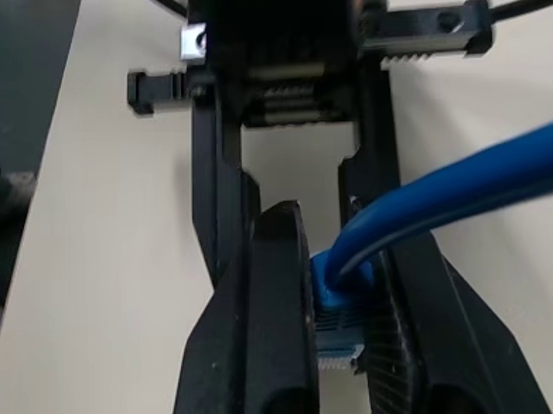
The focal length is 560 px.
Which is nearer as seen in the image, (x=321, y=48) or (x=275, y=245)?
(x=275, y=245)

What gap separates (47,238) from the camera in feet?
0.616

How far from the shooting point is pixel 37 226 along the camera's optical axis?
191mm

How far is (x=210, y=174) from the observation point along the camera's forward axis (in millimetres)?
137

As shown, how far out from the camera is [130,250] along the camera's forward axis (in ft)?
0.596

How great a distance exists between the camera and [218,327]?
69 mm

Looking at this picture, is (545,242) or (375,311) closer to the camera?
(375,311)

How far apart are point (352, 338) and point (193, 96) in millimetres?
78

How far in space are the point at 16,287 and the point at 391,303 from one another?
5.72 inches

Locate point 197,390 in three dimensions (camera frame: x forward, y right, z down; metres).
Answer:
(0.062, -0.009, 0.020)

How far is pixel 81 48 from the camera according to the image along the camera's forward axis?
0.252m

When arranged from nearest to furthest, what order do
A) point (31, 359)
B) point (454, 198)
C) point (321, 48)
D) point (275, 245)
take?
point (454, 198) → point (275, 245) → point (321, 48) → point (31, 359)

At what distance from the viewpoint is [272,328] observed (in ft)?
0.215

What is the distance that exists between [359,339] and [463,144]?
0.436ft

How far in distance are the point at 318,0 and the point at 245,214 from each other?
52mm

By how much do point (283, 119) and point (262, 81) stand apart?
0.067ft

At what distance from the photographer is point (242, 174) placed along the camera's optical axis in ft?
0.445

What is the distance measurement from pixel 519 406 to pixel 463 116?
0.541 feet

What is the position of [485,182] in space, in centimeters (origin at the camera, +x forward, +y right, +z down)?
(5.2, 1.9, -0.2)

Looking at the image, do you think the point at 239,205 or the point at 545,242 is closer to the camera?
the point at 239,205

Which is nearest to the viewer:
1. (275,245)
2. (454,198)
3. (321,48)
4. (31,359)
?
(454,198)

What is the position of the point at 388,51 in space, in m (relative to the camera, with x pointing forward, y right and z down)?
(0.138, 0.028, -0.039)

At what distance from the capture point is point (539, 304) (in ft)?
0.532
